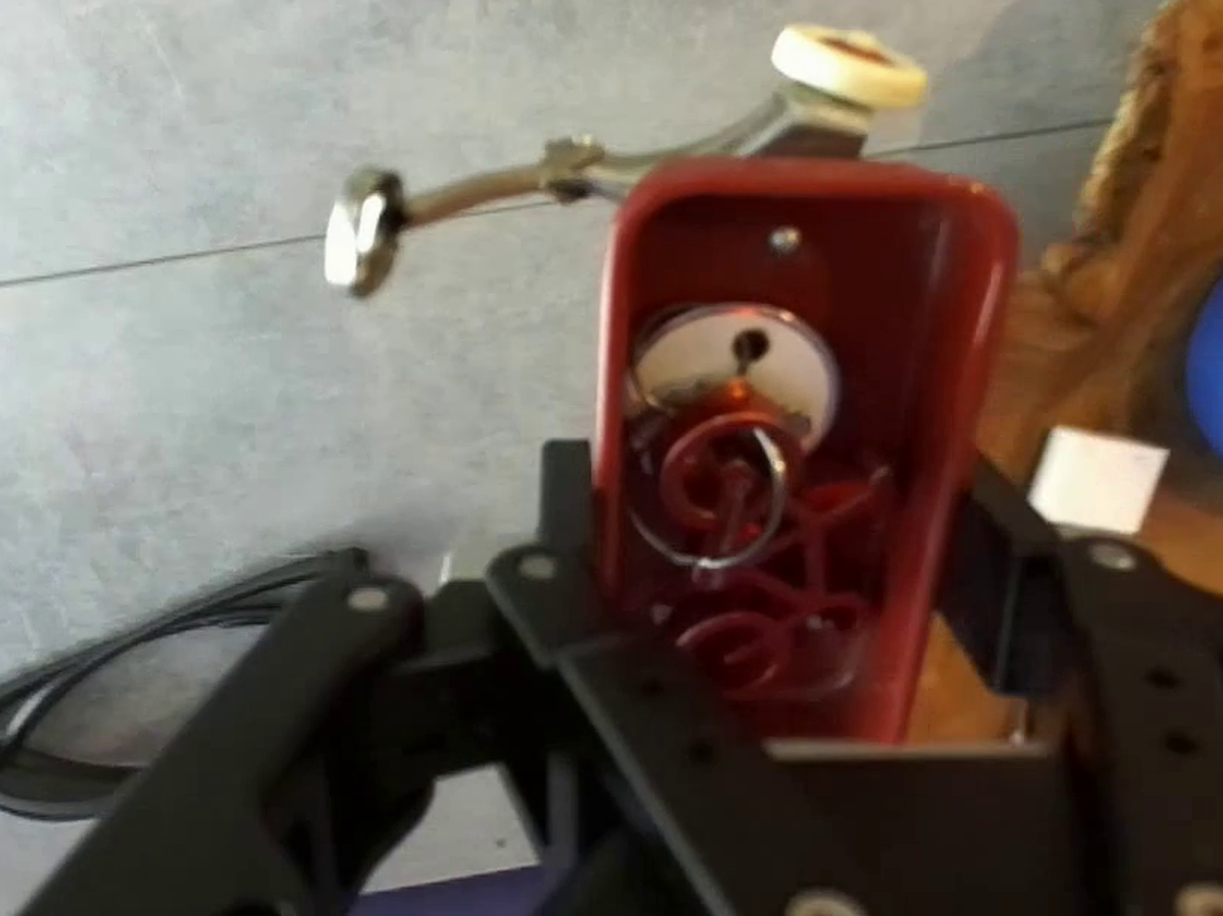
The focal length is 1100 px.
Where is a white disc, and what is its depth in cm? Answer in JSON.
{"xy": [687, 359], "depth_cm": 14.5}
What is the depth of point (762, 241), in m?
0.144
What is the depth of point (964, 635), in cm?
14.7
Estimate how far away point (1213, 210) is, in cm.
28.8
